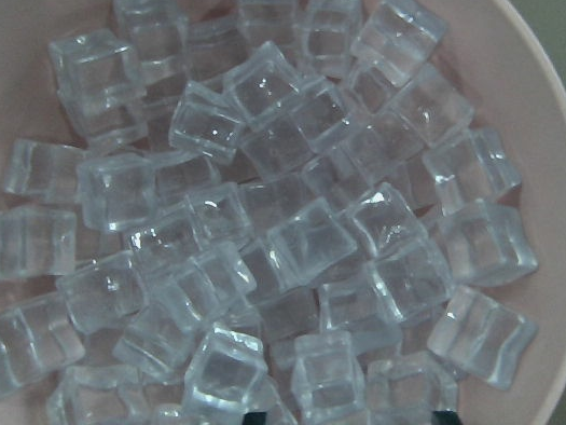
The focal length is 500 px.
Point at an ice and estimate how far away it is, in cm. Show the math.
Location: (28, 241)
Opposite edges: (26, 205), (26, 277)
Size in pixels = 277 - 205 = 72 px
Real size ≈ 2.4 cm
Distance from the camera = focal length · real size / size in pixels = 500 · 2.4 / 72 = 16.7 cm
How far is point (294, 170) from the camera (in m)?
0.189
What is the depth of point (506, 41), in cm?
15.5
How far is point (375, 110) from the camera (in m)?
0.191
